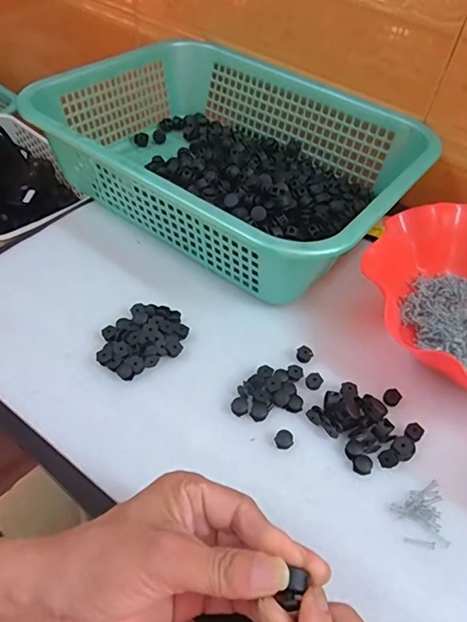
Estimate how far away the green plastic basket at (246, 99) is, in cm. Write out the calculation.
Edges: (32, 82), (335, 263)
Actual size ≈ 39.3 cm
Size in pixels = √((335 - 32)² + (263 - 82)²) = 353 px
Focal length ≈ 470 px
Depth = focal length · actual size / size in pixels = 470 · 39.3 / 353 = 52.3 cm
